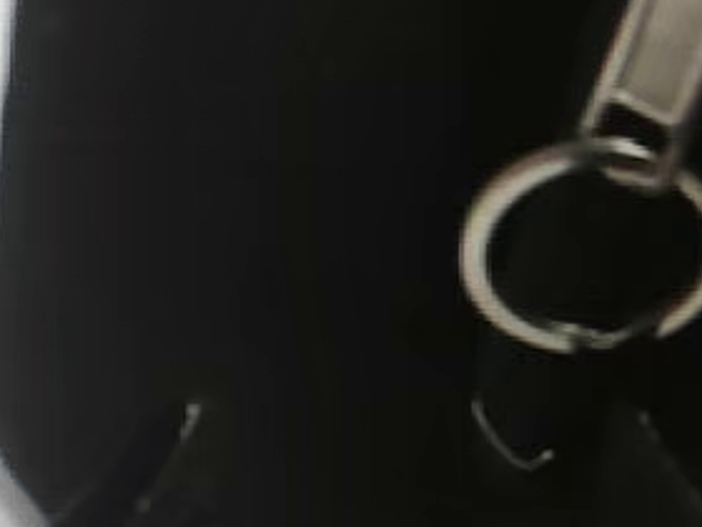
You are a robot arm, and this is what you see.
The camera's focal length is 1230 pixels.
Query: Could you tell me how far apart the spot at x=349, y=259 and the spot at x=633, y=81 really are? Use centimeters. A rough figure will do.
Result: 4 cm
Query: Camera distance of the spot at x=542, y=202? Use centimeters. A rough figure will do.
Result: 11 cm
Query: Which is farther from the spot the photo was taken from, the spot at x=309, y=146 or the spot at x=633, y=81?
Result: the spot at x=309, y=146
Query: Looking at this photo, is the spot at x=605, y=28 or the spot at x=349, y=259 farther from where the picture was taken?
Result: the spot at x=349, y=259
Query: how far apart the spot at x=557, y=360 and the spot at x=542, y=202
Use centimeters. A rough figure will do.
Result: 2 cm
